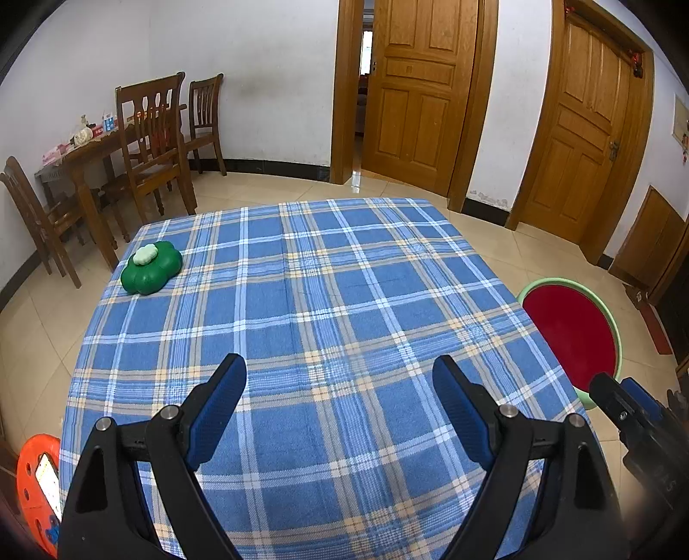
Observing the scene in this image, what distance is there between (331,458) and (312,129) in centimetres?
194.1

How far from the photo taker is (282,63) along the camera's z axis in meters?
1.33

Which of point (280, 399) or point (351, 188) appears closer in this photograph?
point (280, 399)

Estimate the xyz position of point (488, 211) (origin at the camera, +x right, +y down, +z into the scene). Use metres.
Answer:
(1.023, -0.512, 1.599)

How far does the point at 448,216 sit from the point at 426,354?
5.323 feet

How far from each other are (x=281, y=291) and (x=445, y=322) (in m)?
0.18

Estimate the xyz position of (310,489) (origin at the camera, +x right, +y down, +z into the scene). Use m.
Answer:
(-0.022, 0.146, 0.148)

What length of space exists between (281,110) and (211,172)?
3.092 feet

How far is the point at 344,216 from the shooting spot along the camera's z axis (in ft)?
1.38

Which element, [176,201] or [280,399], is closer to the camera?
[280,399]

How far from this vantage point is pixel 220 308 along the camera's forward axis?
26.7 centimetres

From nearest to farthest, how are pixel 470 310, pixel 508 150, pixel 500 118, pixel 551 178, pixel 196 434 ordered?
pixel 196 434 → pixel 470 310 → pixel 500 118 → pixel 508 150 → pixel 551 178

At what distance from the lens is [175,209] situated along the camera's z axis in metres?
1.58

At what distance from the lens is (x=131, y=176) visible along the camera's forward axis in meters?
0.89

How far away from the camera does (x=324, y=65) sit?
1.29m

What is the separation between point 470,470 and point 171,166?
5.285 ft

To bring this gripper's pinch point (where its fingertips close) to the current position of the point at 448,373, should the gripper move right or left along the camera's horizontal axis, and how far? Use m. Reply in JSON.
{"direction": "right", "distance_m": 0.042}

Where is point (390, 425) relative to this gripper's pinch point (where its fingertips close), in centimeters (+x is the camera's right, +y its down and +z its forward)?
(3.9, 7.7, 5.8)

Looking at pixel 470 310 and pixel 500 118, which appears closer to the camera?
pixel 470 310

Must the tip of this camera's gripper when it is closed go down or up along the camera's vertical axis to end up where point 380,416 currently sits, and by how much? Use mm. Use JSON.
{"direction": "down", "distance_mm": 71}

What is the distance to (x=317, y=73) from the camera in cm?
134.3

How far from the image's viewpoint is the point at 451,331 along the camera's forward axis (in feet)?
0.85

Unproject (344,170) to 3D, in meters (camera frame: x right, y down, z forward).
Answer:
(0.024, -0.855, 1.857)

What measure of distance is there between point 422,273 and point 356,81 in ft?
5.88

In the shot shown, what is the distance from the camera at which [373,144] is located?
1.94 metres

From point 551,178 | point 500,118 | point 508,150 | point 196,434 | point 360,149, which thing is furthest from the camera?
point 360,149

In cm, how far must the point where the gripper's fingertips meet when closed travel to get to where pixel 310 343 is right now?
11.9
